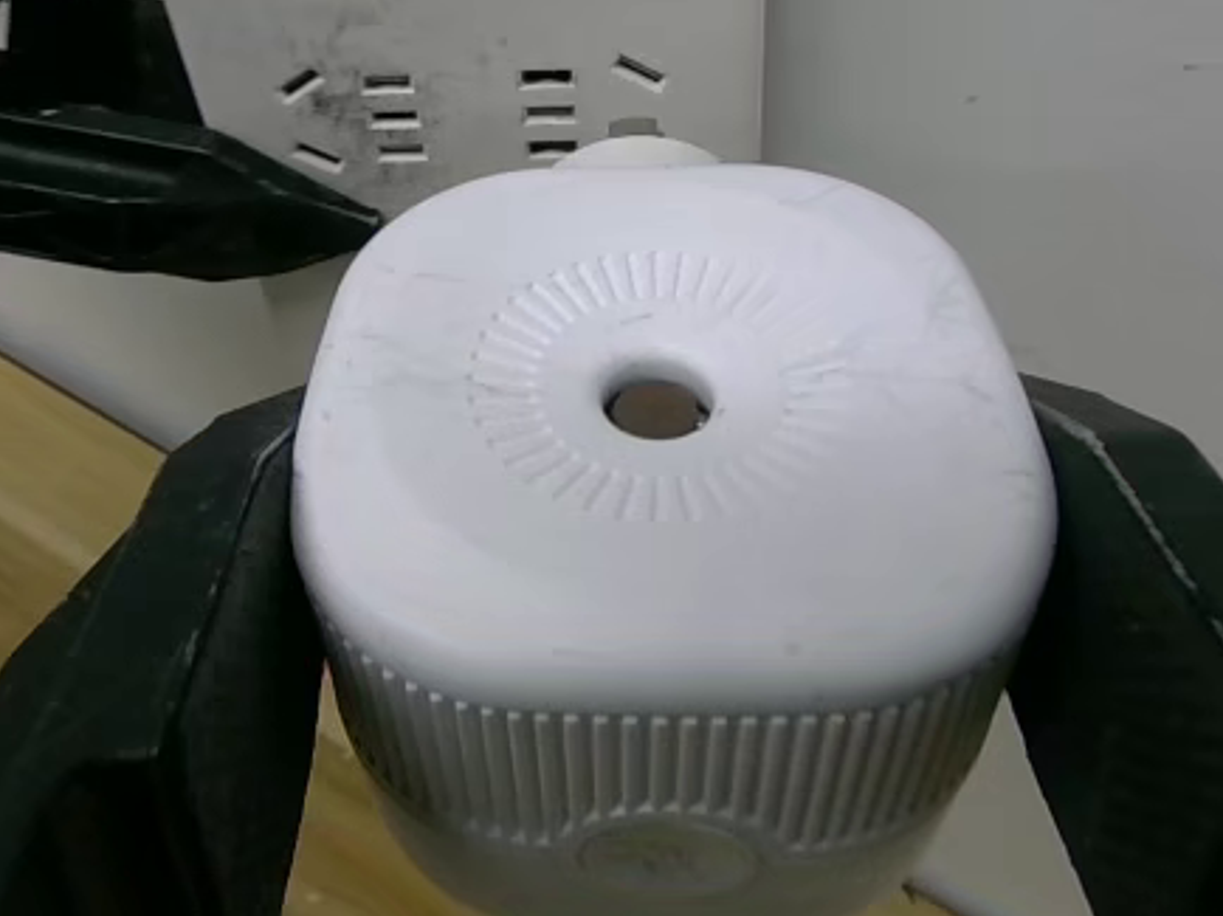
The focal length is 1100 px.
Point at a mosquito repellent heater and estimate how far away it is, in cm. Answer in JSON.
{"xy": [672, 497], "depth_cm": 7.3}
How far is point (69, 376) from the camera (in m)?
0.489
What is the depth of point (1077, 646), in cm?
7.5
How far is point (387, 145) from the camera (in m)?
0.180
